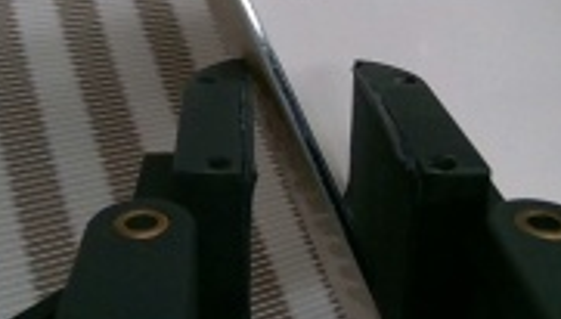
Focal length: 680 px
Give me the direct distance from the surface at [150, 249] to the surface at [147, 23].
Answer: Around 13.4 cm.
Determine whether the surface at [404, 308] or the surface at [203, 63] is closer to the camera.
Answer: The surface at [404, 308].
Could you estimate how far the surface at [150, 314] is from the camera?
Answer: Around 5.8 cm.
How far into the scene is the surface at [336, 314], counting from the camera?
Answer: Around 17.4 cm.
Need depth of the surface at [150, 249] from the camera.
Answer: Around 6.6 cm.
